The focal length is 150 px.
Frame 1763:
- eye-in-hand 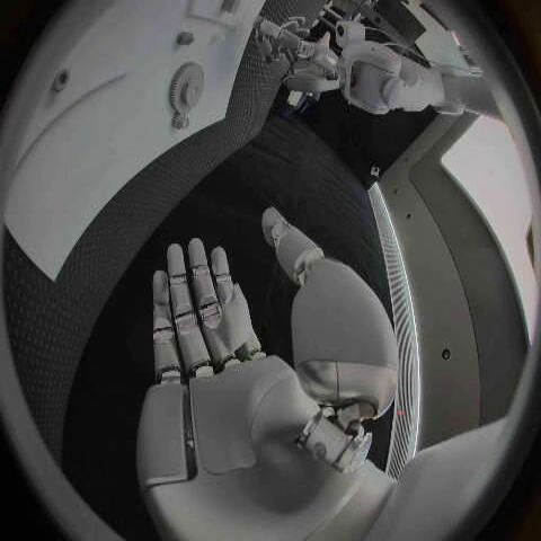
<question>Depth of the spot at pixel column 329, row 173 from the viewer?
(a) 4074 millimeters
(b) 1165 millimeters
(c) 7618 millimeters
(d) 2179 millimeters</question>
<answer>b</answer>
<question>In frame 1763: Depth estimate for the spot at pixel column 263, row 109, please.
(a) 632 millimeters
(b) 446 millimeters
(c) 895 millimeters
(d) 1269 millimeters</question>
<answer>b</answer>
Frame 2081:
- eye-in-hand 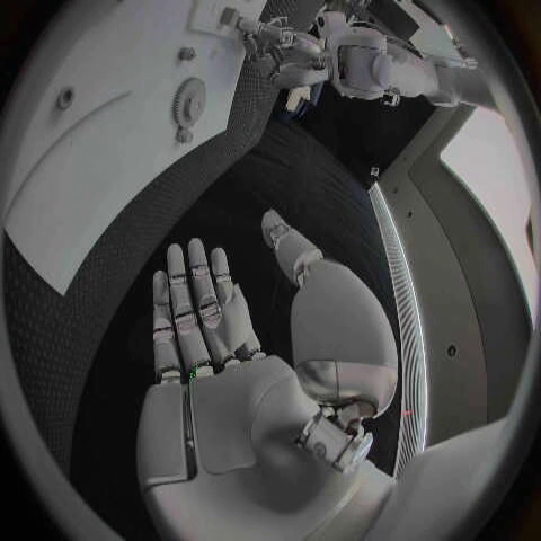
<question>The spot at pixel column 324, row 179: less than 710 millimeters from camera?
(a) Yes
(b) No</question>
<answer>b</answer>
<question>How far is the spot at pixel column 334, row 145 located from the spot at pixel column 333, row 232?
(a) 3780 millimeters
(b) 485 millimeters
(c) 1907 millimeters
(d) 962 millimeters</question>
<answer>d</answer>
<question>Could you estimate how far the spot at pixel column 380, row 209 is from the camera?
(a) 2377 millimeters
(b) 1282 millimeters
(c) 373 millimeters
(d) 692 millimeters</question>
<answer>b</answer>
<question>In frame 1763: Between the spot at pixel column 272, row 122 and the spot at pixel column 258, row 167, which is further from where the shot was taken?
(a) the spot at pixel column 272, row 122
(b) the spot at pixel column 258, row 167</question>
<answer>a</answer>
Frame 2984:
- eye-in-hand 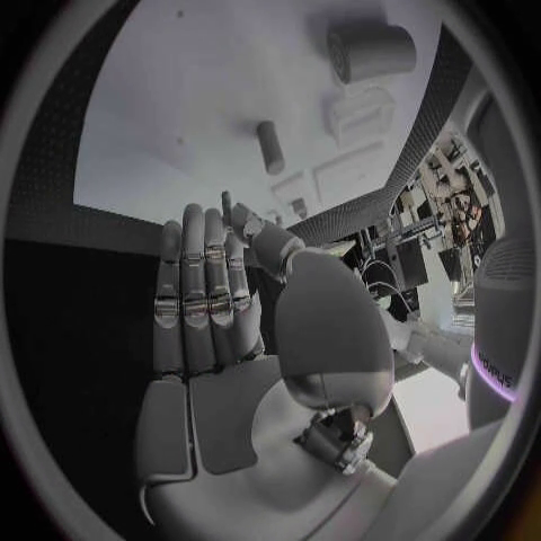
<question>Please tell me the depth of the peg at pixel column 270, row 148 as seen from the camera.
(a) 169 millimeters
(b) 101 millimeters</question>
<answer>b</answer>
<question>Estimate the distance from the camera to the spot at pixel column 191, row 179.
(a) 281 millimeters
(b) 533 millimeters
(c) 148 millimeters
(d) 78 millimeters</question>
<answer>c</answer>
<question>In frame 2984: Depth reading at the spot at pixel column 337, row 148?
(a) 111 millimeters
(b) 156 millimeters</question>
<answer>b</answer>
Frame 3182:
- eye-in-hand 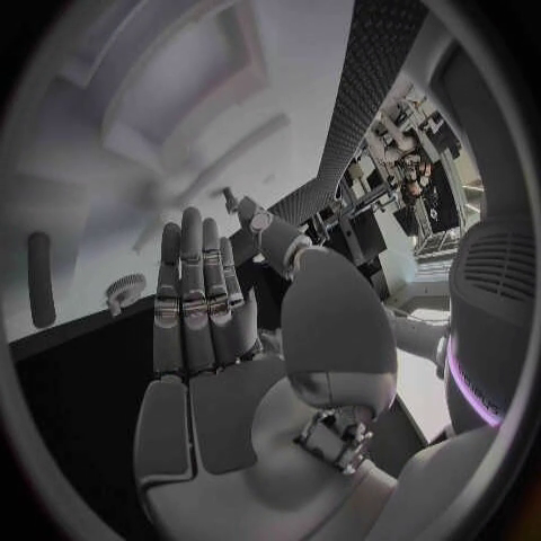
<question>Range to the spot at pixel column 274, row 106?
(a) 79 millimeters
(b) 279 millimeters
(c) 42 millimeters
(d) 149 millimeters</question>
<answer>a</answer>
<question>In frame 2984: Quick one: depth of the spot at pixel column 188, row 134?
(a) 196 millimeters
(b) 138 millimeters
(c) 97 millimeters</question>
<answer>c</answer>
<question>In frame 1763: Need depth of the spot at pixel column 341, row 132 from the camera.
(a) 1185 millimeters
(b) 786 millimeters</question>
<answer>a</answer>
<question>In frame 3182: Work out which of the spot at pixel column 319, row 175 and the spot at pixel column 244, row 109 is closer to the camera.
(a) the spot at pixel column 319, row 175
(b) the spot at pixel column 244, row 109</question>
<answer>b</answer>
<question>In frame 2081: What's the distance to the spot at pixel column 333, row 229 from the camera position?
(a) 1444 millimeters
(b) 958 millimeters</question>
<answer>b</answer>
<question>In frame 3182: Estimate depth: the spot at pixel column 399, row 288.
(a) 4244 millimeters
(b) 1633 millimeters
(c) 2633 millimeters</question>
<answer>c</answer>
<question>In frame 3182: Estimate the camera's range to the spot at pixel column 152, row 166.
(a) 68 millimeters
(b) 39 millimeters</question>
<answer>a</answer>
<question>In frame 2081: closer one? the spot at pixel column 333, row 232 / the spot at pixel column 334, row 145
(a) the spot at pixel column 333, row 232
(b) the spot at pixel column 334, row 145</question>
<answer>a</answer>
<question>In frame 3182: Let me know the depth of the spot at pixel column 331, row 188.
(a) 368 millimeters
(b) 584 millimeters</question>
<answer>a</answer>
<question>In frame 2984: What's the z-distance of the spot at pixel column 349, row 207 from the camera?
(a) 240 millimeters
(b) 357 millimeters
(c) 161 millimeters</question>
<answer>b</answer>
